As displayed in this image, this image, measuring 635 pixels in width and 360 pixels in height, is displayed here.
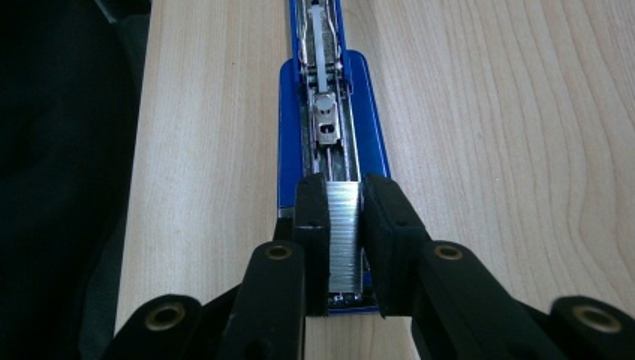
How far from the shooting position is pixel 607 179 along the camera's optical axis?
15.5cm

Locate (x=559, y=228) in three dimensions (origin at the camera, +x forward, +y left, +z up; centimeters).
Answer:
(15.1, -11.3, -2.3)

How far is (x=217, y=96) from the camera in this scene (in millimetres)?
191

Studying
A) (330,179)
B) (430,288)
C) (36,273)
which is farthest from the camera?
(36,273)

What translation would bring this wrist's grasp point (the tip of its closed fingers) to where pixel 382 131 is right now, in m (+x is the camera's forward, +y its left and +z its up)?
(0.062, -0.026, 0.032)

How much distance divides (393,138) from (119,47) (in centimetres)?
26.6

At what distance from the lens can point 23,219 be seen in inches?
7.67

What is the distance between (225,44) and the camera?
0.660 feet

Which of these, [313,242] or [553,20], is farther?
[553,20]

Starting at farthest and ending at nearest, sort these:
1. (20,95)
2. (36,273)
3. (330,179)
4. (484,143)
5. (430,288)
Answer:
1. (20,95)
2. (36,273)
3. (484,143)
4. (330,179)
5. (430,288)

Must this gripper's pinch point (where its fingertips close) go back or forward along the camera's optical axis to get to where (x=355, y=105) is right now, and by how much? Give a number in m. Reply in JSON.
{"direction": "forward", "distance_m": 0.052}

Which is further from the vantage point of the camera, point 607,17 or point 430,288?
point 607,17

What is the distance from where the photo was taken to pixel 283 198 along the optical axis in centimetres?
15.5

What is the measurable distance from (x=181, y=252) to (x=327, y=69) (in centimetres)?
11.8

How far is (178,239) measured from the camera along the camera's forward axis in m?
0.17

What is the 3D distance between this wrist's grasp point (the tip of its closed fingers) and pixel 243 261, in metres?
0.08

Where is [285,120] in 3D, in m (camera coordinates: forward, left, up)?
(0.171, 0.016, 0.031)

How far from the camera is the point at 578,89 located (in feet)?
0.55

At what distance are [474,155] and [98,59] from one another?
0.28 metres

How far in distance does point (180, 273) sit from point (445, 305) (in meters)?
0.14

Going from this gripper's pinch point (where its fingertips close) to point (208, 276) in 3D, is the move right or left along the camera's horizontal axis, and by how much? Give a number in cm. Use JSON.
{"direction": "left", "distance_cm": 6.3}

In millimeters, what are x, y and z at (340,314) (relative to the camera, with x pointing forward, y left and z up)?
(147, -11, -61)

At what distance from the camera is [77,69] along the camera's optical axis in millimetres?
237

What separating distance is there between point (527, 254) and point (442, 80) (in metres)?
0.10

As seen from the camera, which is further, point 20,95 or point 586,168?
point 20,95

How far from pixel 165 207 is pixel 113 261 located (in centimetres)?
9.8

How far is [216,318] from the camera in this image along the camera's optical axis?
6.2cm
